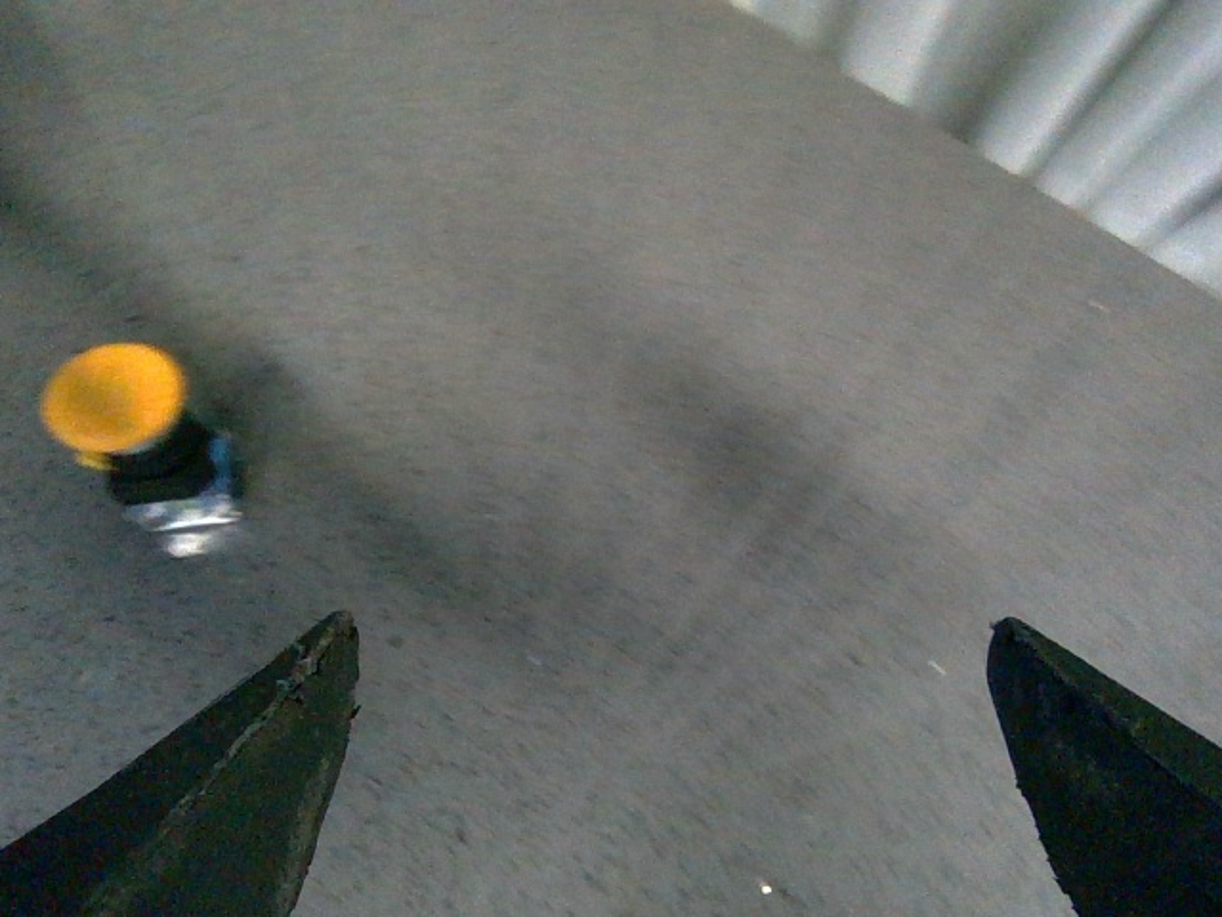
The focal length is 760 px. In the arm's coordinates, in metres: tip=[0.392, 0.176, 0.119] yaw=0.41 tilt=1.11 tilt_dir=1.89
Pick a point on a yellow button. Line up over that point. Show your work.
Yellow button: at (117, 396)
Spot straight below the gripper: (534, 824)
Gap right in the picture ≈ -0.137 m
Gap up in the picture ≈ 0.101 m
Picture right, in the arm's axes = (cos(yaw), sin(yaw)) = (cos(0.41), sin(0.41)) = (0.917, 0.399)
Picture up, in the arm's axes = (-sin(yaw), cos(yaw)) = (-0.399, 0.917)
Move = gap right · picture right + gap up · picture up = -0.137 · (0.917, 0.399) + 0.101 · (-0.399, 0.917) = (-0.166, 0.038) m
New position = tip + move = (0.392, 0.176) + (-0.166, 0.038) = (0.226, 0.214) m
Length of the move = √((-0.166)² + 0.038²) = 0.170 m
Lined up before moving (within 0.02 m)? 0.170 ≥ 0.02, so no
